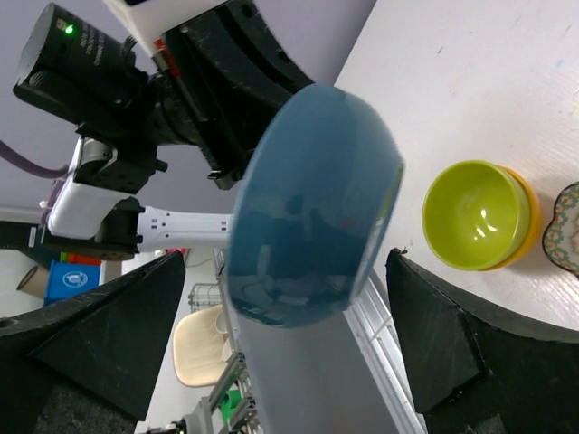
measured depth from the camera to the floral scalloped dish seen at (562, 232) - 13 in
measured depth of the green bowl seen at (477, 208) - 15 in
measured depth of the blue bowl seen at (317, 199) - 5 in
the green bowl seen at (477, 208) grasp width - 4 in
